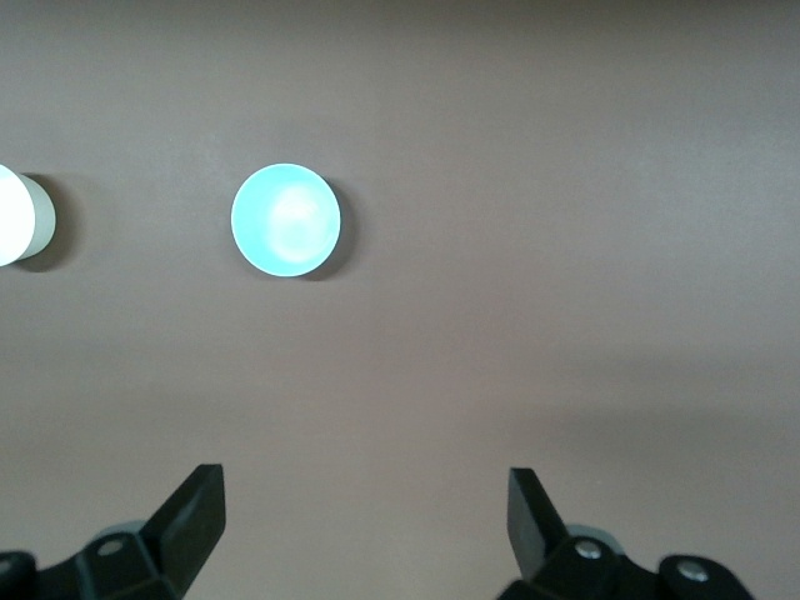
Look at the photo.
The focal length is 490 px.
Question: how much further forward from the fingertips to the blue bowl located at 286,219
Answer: About 41.0 centimeters along the axis.

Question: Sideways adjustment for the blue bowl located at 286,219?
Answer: Something like 11.9 centimeters left.

